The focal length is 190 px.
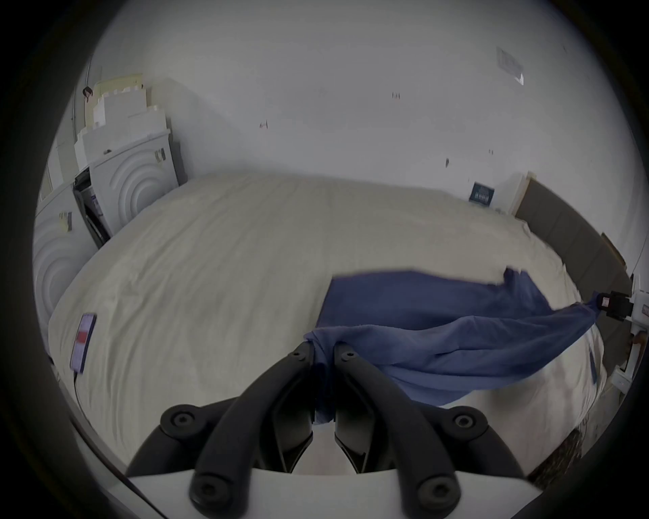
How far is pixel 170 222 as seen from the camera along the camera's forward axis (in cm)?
50.2

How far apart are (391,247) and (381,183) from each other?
1.795 feet

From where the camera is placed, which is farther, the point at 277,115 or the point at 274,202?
the point at 277,115

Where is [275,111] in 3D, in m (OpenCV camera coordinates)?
(-0.248, -0.747, 0.752)

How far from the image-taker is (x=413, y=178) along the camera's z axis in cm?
90.2

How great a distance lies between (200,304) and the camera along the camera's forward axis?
30.2 centimetres

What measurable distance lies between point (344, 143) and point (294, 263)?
753mm

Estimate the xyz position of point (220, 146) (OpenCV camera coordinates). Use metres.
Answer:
(-0.607, -0.663, 0.882)

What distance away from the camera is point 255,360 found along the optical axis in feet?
0.806

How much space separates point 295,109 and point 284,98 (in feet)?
0.275

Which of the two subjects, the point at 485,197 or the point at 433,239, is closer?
the point at 433,239

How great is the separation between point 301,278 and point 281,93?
92.6 centimetres

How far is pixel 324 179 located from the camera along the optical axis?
0.871m

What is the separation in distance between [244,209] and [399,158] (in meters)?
0.783

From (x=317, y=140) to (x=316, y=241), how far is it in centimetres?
67.6

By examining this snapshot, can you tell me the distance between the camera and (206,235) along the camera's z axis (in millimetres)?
457

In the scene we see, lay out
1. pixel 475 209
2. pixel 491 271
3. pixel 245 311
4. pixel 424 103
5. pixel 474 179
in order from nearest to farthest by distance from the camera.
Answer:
pixel 245 311, pixel 491 271, pixel 424 103, pixel 475 209, pixel 474 179

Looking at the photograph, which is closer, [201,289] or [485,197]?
[201,289]

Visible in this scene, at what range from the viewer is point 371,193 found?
0.741 meters

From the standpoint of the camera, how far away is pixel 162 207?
1.940 ft

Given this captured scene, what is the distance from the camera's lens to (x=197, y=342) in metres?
0.250

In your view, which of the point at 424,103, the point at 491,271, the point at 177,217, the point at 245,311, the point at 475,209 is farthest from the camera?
the point at 475,209

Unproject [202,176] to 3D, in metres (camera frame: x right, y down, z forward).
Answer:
(-0.690, -0.469, 0.872)
